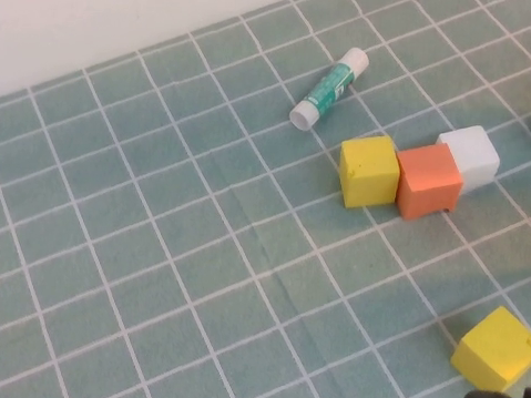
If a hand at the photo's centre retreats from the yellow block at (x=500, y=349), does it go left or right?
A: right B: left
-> B: left
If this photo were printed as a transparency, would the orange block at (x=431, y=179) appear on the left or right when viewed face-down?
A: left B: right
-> A: left
